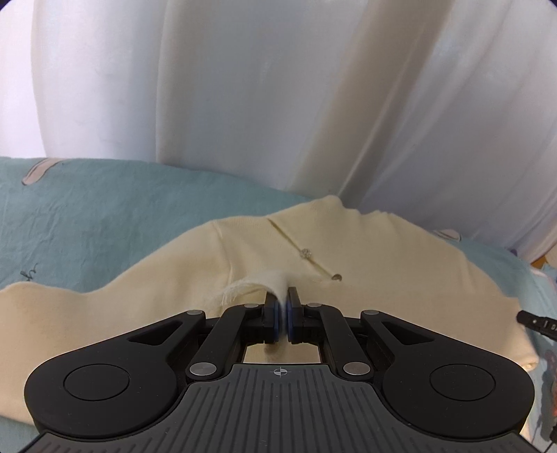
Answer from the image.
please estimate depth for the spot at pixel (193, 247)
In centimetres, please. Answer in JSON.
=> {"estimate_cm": 20.0}
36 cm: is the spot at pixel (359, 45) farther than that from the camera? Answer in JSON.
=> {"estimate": false}
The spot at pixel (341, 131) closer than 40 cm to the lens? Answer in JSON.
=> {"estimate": true}
